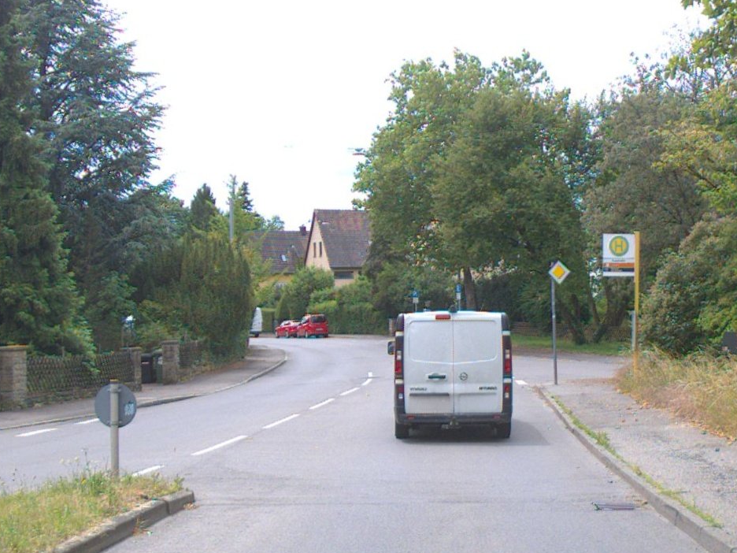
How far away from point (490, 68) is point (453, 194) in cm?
1534

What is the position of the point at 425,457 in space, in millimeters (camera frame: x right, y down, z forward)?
(754, 2268, 16687)

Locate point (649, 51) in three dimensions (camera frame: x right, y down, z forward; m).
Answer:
(6.35, -4.85, 28.64)

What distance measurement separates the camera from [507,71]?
70.9 meters

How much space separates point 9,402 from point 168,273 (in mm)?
18561

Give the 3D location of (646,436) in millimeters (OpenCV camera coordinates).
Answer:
(3929, 2149, 17638)

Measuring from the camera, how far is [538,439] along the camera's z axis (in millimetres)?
18940

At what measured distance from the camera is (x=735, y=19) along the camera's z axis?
1184 cm

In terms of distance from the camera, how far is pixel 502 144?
5690 centimetres

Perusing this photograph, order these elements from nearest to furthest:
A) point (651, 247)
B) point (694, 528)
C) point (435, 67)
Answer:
1. point (694, 528)
2. point (651, 247)
3. point (435, 67)

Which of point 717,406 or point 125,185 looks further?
point 125,185

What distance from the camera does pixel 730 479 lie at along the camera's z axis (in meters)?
12.2

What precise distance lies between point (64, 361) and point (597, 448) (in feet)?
59.4

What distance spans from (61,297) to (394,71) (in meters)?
44.3

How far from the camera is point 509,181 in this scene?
186 feet

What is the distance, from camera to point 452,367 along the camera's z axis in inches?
742

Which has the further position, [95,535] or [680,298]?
[680,298]

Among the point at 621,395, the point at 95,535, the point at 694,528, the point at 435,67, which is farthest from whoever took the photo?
the point at 435,67

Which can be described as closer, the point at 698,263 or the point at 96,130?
the point at 698,263

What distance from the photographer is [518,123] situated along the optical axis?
187 ft

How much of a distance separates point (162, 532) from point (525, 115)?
48.2 metres

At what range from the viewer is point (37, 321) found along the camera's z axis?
32642 millimetres

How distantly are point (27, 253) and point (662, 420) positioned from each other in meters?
19.1
